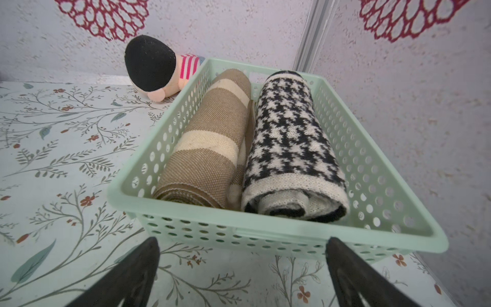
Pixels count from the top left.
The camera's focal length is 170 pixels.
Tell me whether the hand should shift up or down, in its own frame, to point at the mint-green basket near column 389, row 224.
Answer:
Down.
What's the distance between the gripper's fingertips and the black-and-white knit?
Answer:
7.8 cm.
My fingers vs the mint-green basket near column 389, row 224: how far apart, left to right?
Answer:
14.5 cm right.
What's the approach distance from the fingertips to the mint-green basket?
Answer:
6.1 cm.
